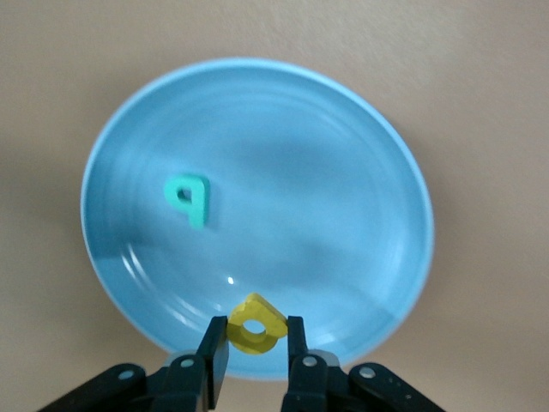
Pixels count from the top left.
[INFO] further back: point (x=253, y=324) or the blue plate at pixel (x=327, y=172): the blue plate at pixel (x=327, y=172)
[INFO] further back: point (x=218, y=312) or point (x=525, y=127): point (x=218, y=312)
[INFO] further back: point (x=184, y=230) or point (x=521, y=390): point (x=521, y=390)
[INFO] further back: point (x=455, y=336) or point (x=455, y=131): point (x=455, y=336)
